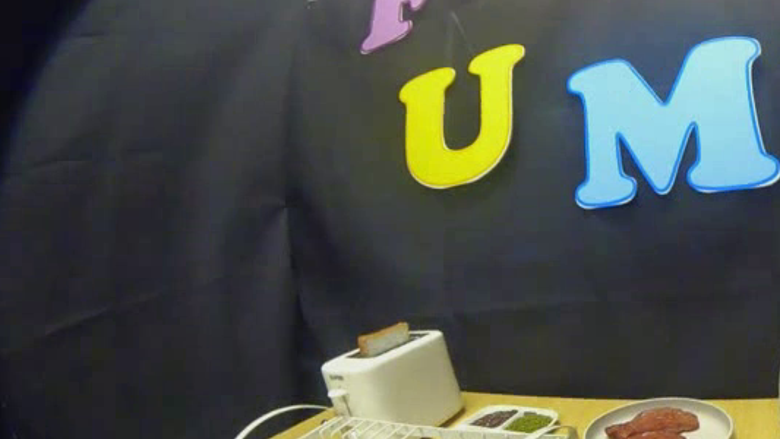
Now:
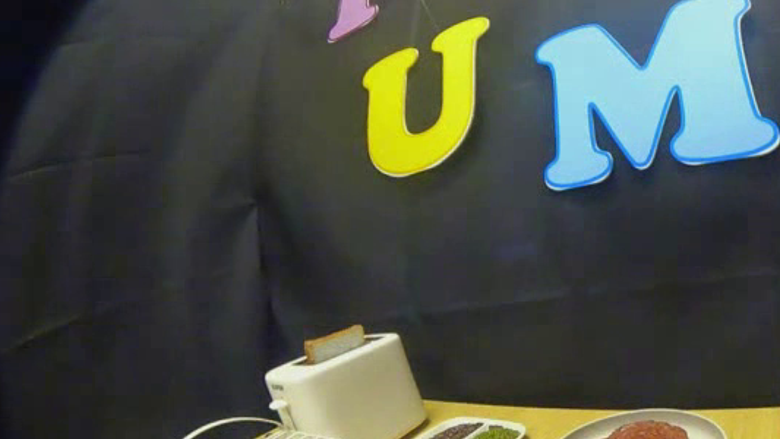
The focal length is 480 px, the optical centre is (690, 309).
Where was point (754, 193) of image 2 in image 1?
[757, 217]
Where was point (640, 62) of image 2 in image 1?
[662, 98]
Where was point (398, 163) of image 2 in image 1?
[437, 176]
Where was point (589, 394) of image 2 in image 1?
[607, 386]
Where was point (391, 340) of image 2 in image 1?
[435, 336]
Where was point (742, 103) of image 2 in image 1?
[750, 140]
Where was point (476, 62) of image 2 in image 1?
[512, 87]
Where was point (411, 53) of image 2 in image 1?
[448, 72]
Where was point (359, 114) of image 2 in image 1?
[396, 127]
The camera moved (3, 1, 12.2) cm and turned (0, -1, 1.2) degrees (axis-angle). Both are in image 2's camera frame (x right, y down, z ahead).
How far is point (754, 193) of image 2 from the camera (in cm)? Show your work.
Same point in image 1: (757, 217)
Lens distortion: too large to triangulate
Depth ~ 62.1 cm
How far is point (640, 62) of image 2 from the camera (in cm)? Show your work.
Same point in image 1: (662, 98)
Lens distortion: too large to triangulate
Depth ~ 61.3 cm
